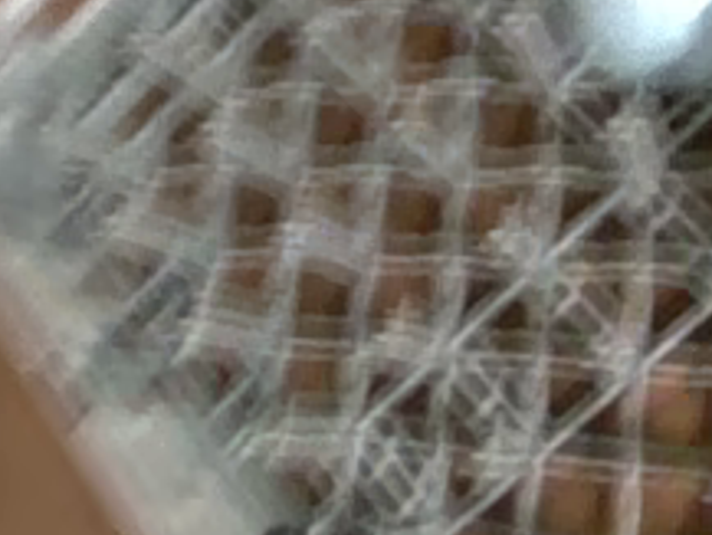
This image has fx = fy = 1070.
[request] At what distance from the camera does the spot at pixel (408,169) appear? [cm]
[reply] Approximately 45.9 centimetres.
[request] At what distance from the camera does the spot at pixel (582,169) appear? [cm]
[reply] Approximately 43.4 centimetres.
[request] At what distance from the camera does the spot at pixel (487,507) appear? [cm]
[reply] Approximately 43.0 centimetres.
